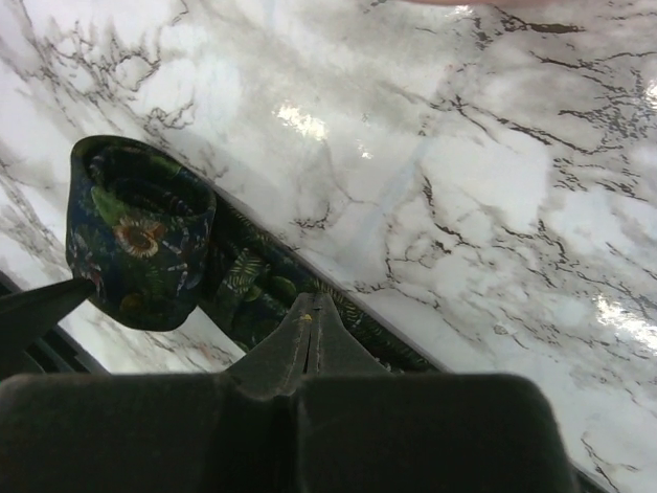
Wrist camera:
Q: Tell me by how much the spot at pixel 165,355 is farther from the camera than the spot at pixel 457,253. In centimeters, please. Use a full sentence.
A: Subtracting the depth of the spot at pixel 457,253 from that of the spot at pixel 165,355 gives 10.8 cm.
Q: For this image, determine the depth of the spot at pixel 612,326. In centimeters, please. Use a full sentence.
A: In this image, the depth of the spot at pixel 612,326 is roughly 13.1 cm.
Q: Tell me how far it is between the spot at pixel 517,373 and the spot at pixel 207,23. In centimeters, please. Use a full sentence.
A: The segment joining the spot at pixel 517,373 and the spot at pixel 207,23 has a length of 18.2 cm.
